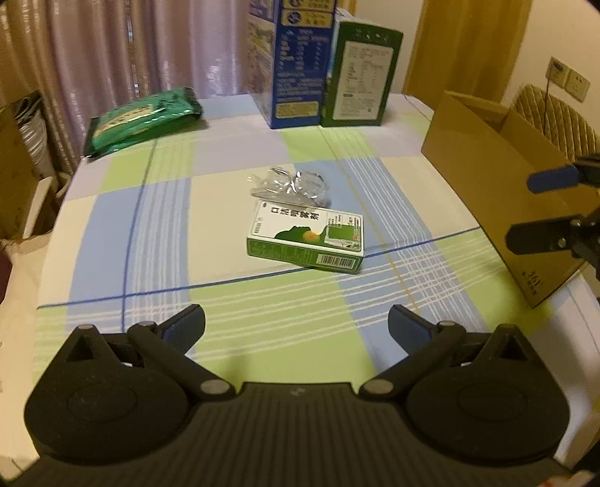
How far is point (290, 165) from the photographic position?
1.301ft

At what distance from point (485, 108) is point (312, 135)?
35.7cm

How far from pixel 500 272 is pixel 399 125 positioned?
0.371 meters

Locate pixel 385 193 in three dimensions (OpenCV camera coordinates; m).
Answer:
(0.122, -0.062, 0.379)

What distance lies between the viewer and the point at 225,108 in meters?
0.502

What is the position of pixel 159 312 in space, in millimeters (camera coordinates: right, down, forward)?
(-136, 73, 234)

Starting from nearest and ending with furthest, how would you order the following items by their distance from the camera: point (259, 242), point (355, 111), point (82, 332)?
point (82, 332), point (259, 242), point (355, 111)

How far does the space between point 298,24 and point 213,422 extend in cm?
45.1

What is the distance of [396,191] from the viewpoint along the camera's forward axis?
1.262 feet

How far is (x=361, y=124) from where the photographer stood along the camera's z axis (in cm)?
49.7

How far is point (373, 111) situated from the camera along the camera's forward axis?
0.481 m

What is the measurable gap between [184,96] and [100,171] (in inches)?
7.90

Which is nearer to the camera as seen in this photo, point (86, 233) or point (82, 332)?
point (82, 332)

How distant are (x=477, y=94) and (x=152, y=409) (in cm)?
110.5

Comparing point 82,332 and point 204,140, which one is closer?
point 82,332

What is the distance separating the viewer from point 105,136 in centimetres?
36.3

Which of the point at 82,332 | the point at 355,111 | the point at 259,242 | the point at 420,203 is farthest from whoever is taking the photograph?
the point at 355,111

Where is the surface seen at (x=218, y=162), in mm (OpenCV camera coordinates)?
(-122, -111, 386)

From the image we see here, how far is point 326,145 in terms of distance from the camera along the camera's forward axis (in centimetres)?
44.0

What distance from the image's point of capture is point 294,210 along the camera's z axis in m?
0.291

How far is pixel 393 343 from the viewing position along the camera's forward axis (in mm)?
239

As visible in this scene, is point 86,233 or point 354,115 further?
point 354,115

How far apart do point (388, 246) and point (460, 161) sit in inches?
8.24
